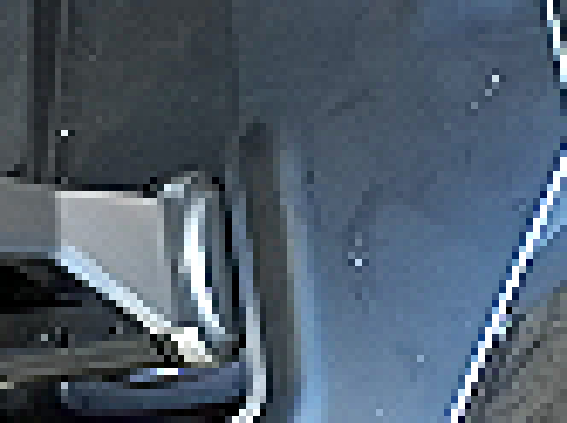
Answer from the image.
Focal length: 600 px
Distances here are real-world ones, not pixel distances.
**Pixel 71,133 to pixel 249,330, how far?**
I'd say 0.246m.

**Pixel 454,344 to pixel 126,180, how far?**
0.286m or so.

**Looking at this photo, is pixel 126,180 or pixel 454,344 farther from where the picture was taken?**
Pixel 126,180, by depth.

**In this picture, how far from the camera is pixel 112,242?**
Roughly 0.321m from the viewpoint.

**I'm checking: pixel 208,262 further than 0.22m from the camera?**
Yes

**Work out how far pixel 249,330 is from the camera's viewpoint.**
The depth is 0.415m.

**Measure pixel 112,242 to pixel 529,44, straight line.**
Close to 0.301m.

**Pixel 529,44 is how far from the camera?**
Approximately 0.402m.

